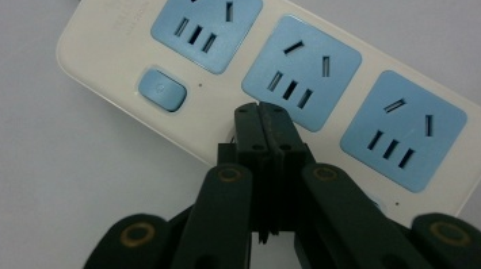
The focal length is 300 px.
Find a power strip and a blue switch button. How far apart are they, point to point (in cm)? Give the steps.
Power strip: at (102, 19), depth ≈ 11.9 cm
Blue switch button: at (163, 88), depth ≈ 11.3 cm
Gap in the image plane ≈ 3.9 cm
Depth gap = 11.9 − 11.3 = 0.6 cm
Total distance = √(gap in the image plane² + depth gap²) = √(3.9² + 0.6²) = 3.9 cm
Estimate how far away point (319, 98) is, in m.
0.109
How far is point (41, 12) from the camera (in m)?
0.153
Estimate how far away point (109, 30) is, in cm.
11.8
